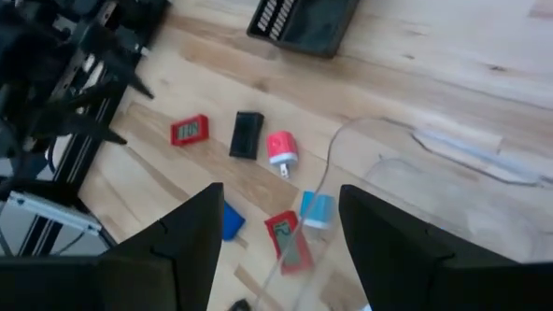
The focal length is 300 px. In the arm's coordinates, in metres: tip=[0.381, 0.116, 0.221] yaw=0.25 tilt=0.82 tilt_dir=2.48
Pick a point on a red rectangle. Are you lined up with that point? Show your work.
Red rectangle: at (288, 217)
Spot straight below the gripper: (394, 213)
Gap right in the image ≈ -0.108 m
Gap up in the image ≈ -0.002 m
Image right, in the arm's axes = (cos(yaw), sin(yaw)) = (cos(0.25), sin(0.25)) = (0.969, 0.247)
Image up, in the arm's axes = (-sin(yaw), cos(yaw)) = (-0.247, 0.969)
Move = gap right × image right + gap up × image up = -0.108 × (0.969, 0.247) + (-0.002) × (-0.247, 0.969) = (-0.104, -0.029) m
New position = tip + move = (0.381, 0.116) + (-0.104, -0.029) = (0.277, 0.087) m
Distance to move = √((-0.104)² + (-0.029)²) = 0.108 m
Lined up (within 0.02 m)? 0.108 ≥ 0.02, so no
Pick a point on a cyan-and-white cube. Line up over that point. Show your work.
Cyan-and-white cube: at (321, 213)
Spot straight below the gripper: (394, 213)
Gap right in the image ≈ -0.063 m
Gap up in the image ≈ 0.001 m
Image right, in the arm's axes = (cos(yaw), sin(yaw)) = (cos(0.25), sin(0.25)) = (0.969, 0.247)
Image up, in the arm's axes = (-sin(yaw), cos(yaw)) = (-0.247, 0.969)
Move = gap right × image right + gap up × image up = -0.063 × (0.969, 0.247) + 0.001 × (-0.247, 0.969) = (-0.061, -0.015) m
New position = tip + move = (0.381, 0.116) + (-0.061, -0.015) = (0.320, 0.101) m
Distance to move = √((-0.061)² + (-0.015)²) = 0.063 m
Lined up before moving (within 0.02 m)? 0.063 ≥ 0.02, so no
